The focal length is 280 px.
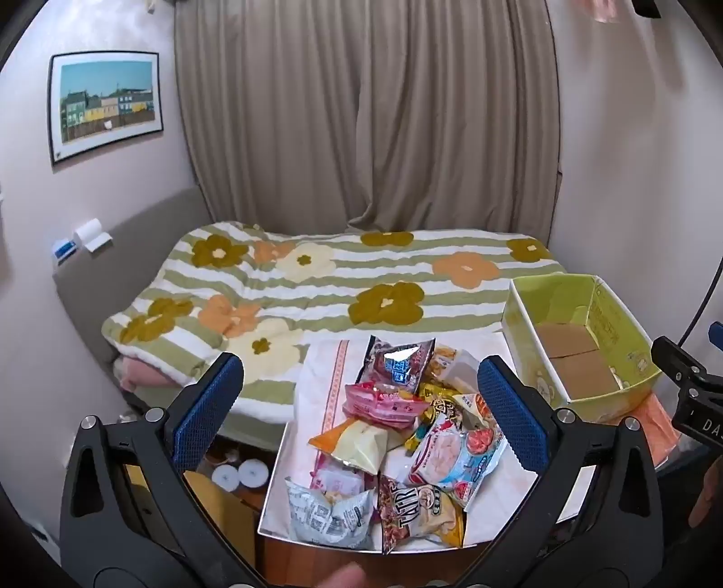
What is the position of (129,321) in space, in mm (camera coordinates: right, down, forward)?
(-872, 165, 764)

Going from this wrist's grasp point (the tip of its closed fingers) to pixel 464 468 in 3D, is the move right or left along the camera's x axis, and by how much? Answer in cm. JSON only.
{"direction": "right", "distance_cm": 12.0}

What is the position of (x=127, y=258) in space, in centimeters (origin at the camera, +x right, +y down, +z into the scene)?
(-100.0, -8.5, 87.4)

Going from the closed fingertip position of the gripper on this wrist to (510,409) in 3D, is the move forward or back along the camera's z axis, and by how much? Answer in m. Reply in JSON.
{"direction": "back", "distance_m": 0.049}

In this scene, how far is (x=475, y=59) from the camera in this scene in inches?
42.35

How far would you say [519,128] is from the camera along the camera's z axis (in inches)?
48.23

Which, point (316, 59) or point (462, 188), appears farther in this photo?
point (462, 188)

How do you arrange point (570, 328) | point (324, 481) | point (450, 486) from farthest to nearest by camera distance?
point (570, 328) → point (324, 481) → point (450, 486)

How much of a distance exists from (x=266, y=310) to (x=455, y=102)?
138.0 centimetres

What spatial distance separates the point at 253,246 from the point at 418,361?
3.943ft

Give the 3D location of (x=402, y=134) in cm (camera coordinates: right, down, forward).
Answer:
(22.0, -76.8, 134.1)

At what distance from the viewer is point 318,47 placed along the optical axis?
109.6cm

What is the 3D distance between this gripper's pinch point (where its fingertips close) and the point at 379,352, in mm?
348

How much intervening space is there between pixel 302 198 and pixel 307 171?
16.6 cm

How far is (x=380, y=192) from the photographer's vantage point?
57.51 inches

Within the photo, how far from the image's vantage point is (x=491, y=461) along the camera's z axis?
251mm

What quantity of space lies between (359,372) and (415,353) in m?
0.122

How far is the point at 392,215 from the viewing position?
1.510m

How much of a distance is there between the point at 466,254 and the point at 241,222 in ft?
4.291

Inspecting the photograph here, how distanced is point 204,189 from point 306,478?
5.437 ft

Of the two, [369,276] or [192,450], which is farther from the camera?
[369,276]

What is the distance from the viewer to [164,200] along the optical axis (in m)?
1.152

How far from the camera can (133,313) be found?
31.68 inches

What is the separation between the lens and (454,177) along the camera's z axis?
1422 mm

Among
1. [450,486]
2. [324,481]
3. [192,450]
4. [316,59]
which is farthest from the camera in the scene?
[316,59]

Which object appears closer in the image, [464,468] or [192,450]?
[192,450]

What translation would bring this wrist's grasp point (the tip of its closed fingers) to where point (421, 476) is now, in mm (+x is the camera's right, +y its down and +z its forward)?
(76, 214, 149)
